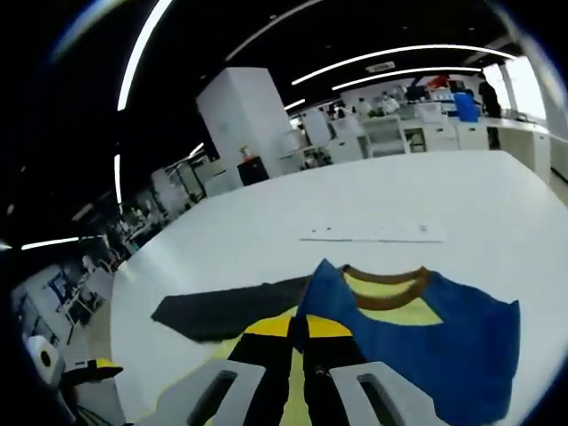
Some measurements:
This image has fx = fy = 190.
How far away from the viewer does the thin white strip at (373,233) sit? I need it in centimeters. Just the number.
32.6
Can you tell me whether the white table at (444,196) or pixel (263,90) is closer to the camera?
white table at (444,196)
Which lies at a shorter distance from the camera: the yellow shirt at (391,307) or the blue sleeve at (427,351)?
blue sleeve
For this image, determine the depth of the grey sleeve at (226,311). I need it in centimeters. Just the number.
28.4
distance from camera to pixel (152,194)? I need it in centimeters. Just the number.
456.5
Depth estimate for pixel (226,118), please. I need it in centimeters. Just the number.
272.9
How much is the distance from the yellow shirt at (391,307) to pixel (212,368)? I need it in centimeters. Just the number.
20.8
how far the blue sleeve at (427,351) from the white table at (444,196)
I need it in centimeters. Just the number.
35.6
